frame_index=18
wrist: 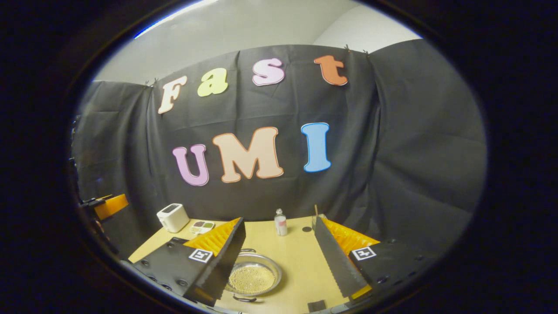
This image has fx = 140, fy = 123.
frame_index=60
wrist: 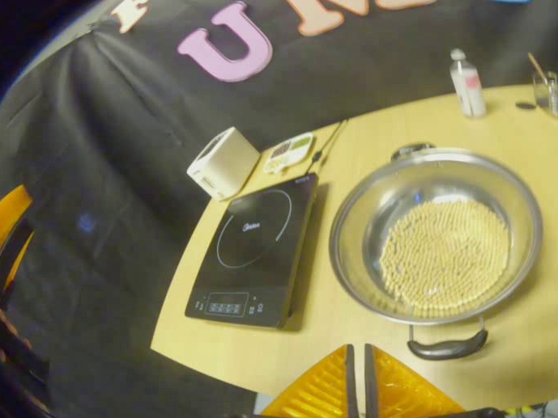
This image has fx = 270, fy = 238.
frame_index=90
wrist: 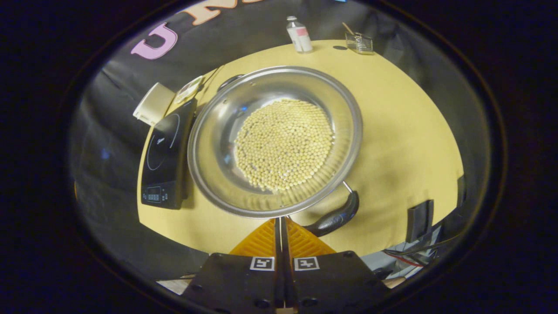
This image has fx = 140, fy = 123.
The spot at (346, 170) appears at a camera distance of thirteen centimetres.
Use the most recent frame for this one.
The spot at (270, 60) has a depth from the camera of thirty-five centimetres.
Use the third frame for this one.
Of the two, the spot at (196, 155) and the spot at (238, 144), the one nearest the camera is the spot at (196, 155).
